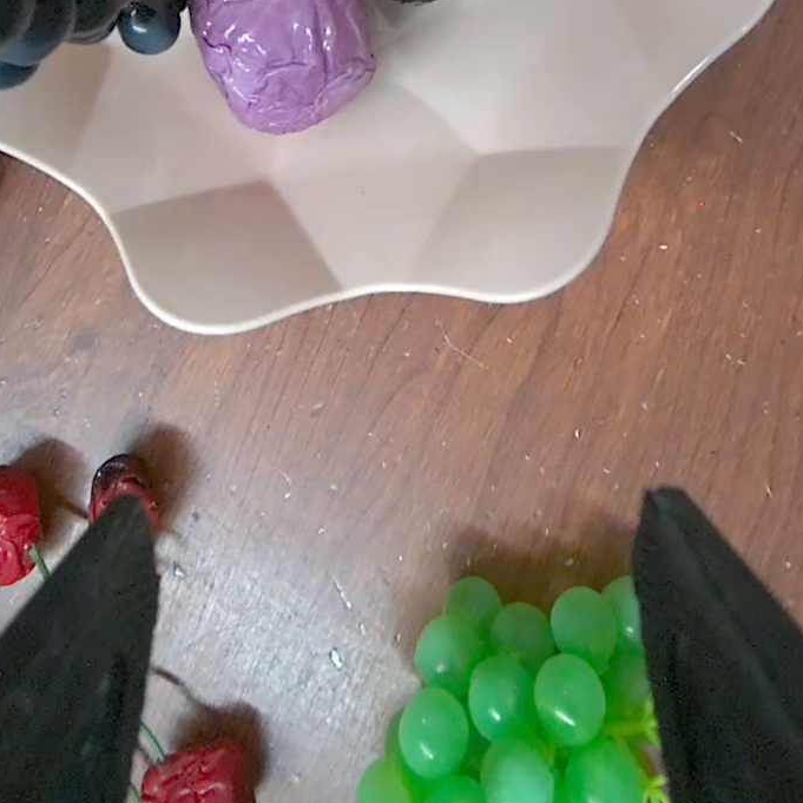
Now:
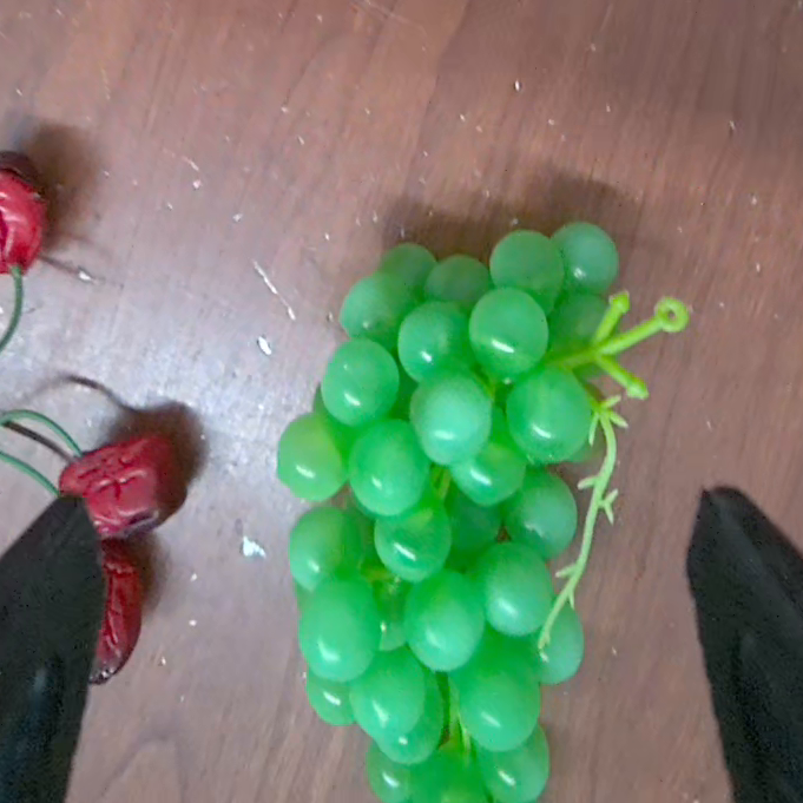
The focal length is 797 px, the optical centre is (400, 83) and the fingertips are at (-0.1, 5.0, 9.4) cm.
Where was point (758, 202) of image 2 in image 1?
[792, 565]
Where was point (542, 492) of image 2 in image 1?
out of view
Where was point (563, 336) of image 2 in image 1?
[617, 701]
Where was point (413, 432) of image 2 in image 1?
[482, 794]
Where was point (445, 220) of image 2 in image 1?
[507, 553]
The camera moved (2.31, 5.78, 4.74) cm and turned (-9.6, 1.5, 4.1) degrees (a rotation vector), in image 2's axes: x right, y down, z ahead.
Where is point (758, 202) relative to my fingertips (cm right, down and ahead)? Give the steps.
Same point in image 1: (792, 565)
Lens distortion: small, but non-square pixels can throw off triangulation
Depth ≈ 22.4 cm
Right of the camera ≈ 10.1 cm
Down from the camera ≈ 3.1 cm
Offset = (right, down, depth) − fingertips = (10.1, 3.1, 22.4) − (-0.1, 5.0, 9.4) = (10.2, -1.9, 13.0) cm
Between the fingers? no
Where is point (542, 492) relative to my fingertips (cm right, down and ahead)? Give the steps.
Same point in image 1: out of view, so can't triangulate
Depth ≈ 19.7 cm
Right of the camera ≈ 3.6 cm
Down from the camera ≈ 9.5 cm
Offset = (right, down, depth) − fingertips = (3.6, 9.5, 19.7) − (-0.1, 5.0, 9.4) = (3.7, 4.5, 10.3) cm
Between the fingers? no
